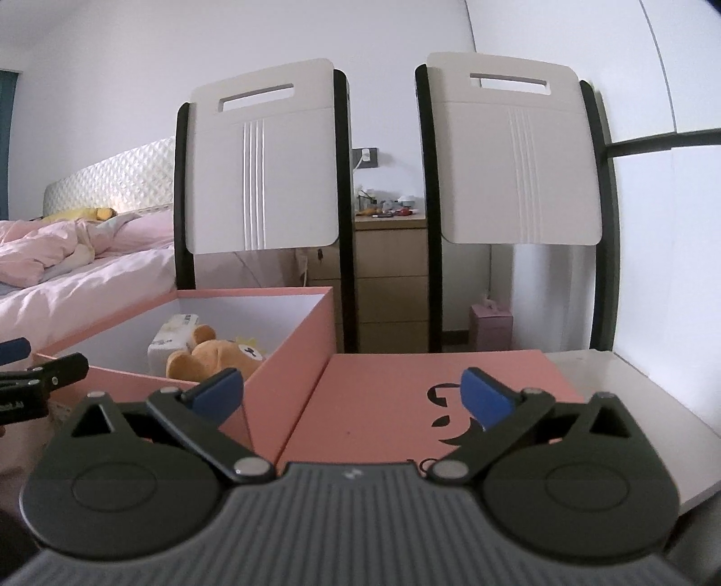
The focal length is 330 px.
1. Can you see whether the lid at x=405, y=392 or point x=390, y=307 is farther from the camera? Tell me briefly.
That's point x=390, y=307.
2. Check if point x=230, y=355 is closer to camera than point x=139, y=57. Yes or no?
Yes.
3. Looking at this photo, is point x=544, y=406 farther from the camera than point x=558, y=381? Yes or no?
No.
4. Of point x=515, y=276 and point x=604, y=119, which has the smaller depth? Tell me briefly.
Pretty sure it's point x=604, y=119.
5. How far do you reckon point x=390, y=307 is from point x=558, y=381 in centimetres? Tell me briefly.
It's about 69.0 cm.
